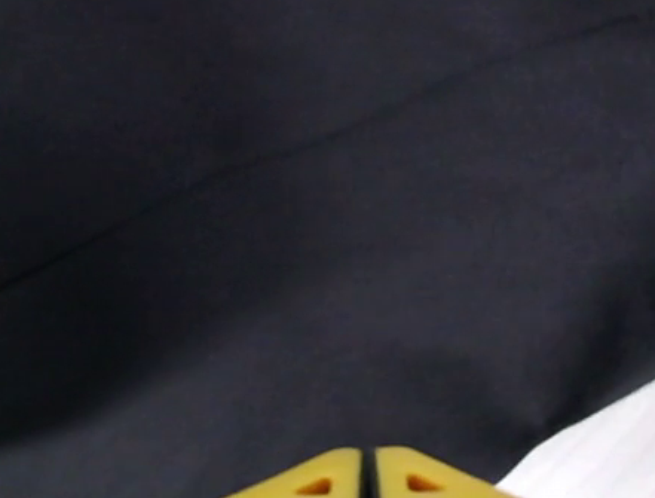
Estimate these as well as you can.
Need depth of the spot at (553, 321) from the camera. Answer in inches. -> 7.0
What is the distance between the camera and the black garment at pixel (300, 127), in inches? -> 5.7
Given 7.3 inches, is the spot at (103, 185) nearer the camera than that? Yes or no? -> yes
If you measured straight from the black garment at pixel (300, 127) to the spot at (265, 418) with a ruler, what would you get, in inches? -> 2.9
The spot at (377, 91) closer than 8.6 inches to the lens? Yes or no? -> yes
